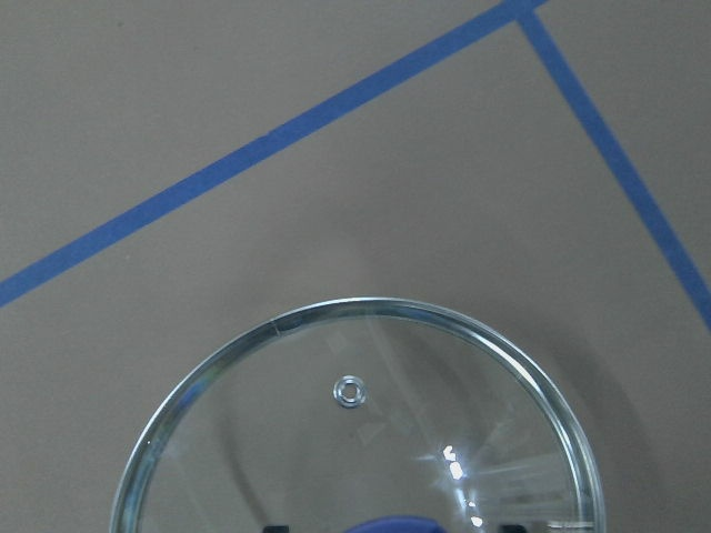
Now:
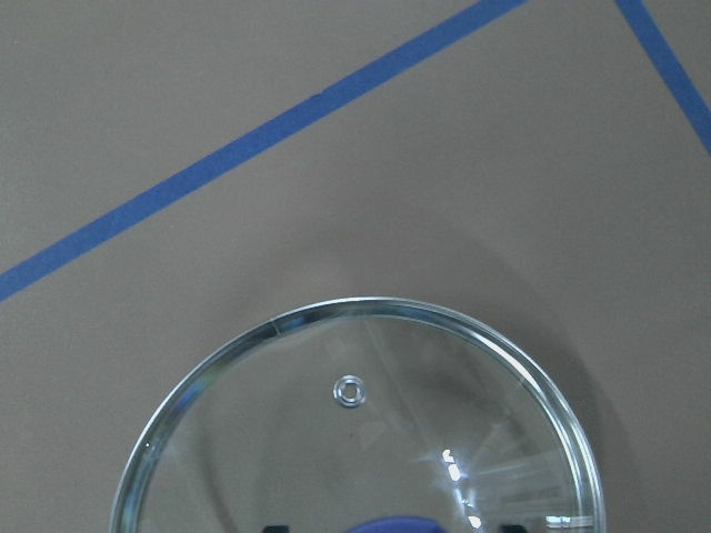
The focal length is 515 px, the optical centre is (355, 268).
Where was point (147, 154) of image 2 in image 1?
[106, 190]
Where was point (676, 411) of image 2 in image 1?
[598, 432]
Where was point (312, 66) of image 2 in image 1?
[261, 109]
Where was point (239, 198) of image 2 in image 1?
[191, 231]
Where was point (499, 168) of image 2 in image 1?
[433, 204]
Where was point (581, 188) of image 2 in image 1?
[508, 223]
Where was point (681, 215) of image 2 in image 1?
[601, 249]
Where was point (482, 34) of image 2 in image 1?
[418, 83]
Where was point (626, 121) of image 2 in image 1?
[549, 162]
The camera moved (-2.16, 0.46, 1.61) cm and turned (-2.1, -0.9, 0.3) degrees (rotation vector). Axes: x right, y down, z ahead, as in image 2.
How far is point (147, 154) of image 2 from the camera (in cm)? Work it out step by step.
Match in image 1: (106, 190)
Lens distortion: small
Without the rotation = (106, 190) rotated by (2.1, 0.9, -0.3) degrees = (114, 173)
Disparity in x = 114 − 147 = -33 px
Pixels from centre = 114 − 355 = -241 px
Depth = (focal length × move right − pixels from centre × move ahead) ÷ disparity = (515 × (-2.16) − (-241) × 1.61) ÷ (-33) = (-1112.4 − (-388.01)) ÷ (-33) = -724.39 ÷ (-33) = 22.0 cm
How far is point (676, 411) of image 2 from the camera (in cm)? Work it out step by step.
Match in image 1: (598, 432)
Lens distortion: small
Without the rotation = (598, 432) rotated by (2.1, 0.9, -0.3) degrees = (606, 411)
Disparity in x = 606 − 676 = -70 px
Pixels from centre = 606 − 355 = 251 px
Depth = (focal length × move right − pixels from centre × move ahead) ÷ disparity = (515 × (-2.16) − 251 × 1.61) ÷ (-70) = (-1112.4 − 404.11) ÷ (-70) = -1516.51 ÷ (-70) = 21.7 cm
